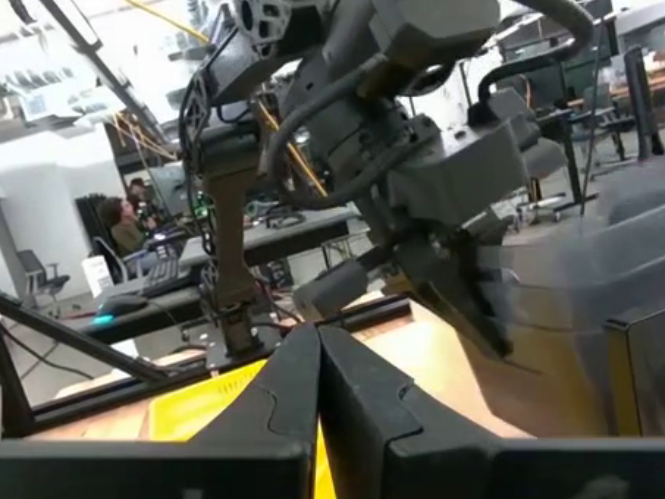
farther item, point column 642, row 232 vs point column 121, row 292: Point column 121, row 292.
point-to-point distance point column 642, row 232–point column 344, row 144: 6.1 inches.
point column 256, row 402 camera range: 2.6 inches.
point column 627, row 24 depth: 169.4 inches.
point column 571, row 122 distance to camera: 160.6 inches.
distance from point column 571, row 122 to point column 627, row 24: 40.9 inches.
